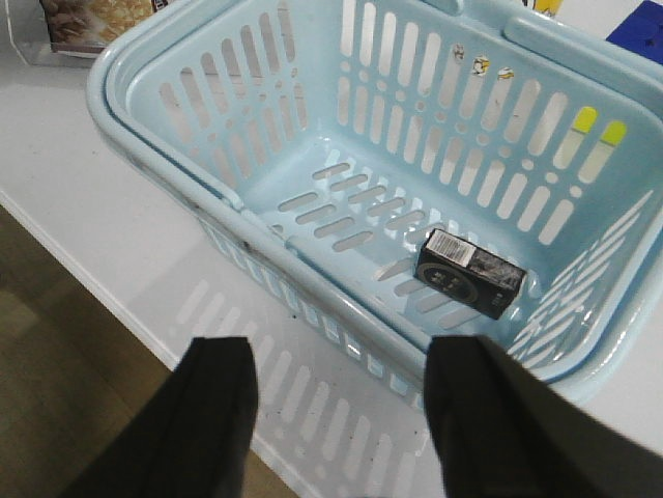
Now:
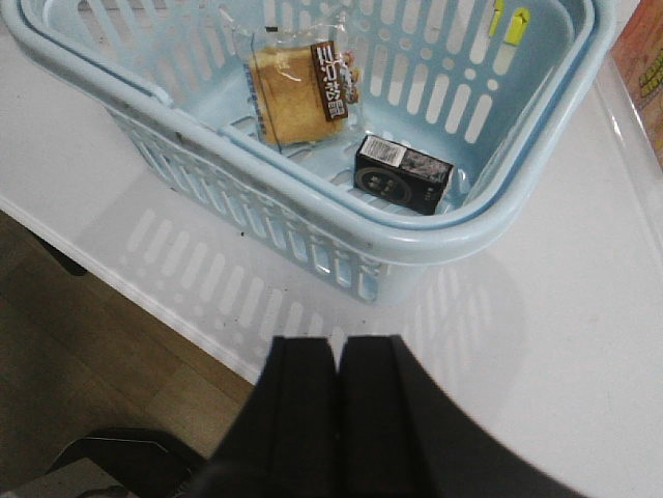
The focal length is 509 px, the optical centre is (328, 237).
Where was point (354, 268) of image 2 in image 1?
[411, 388]
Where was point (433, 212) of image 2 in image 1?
[499, 316]
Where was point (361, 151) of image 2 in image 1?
[426, 246]
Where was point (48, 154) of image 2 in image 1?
[113, 213]
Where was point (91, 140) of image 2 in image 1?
[156, 203]
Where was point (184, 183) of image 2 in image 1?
[242, 262]
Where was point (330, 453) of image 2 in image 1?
on the gripper
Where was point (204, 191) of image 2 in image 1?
[261, 274]
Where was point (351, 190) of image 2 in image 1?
[410, 281]
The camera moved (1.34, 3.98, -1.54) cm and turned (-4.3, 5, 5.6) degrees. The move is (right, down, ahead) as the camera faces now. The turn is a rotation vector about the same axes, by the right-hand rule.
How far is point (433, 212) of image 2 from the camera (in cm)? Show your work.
Match in image 1: (499, 316)
Lens distortion: small
With the camera's turn undone = (499, 316) rotated by (4.3, -5, -5.6) degrees = (455, 261)
Disparity in y = 261 − 212 = 49 px
Pixels from centre = 261 − 237 = 24 px
Depth = (focal length × move down − pixels from centre × move ahead) / disparity = (509 × 3.98 − 24 × (-1.54)) / 49 = (2025.82 − (-36.96)) / 49 = 2062.78 / 49 = 42.1 cm
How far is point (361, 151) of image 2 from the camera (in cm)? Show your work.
Match in image 1: (426, 246)
Lens distortion: small
With the camera's turn undone = (426, 246) rotated by (4.3, -5, -5.6) degrees = (379, 201)
Disparity in y = 201 − 151 = 50 px
Pixels from centre = 201 − 237 = -36 px
Depth = (focal length × move down − pixels from centre × move ahead) / disparity = (509 × 3.98 − (-36) × (-1.54)) / 50 = (2025.82 − 55.44) / 50 = 1970.38 / 50 = 39.4 cm
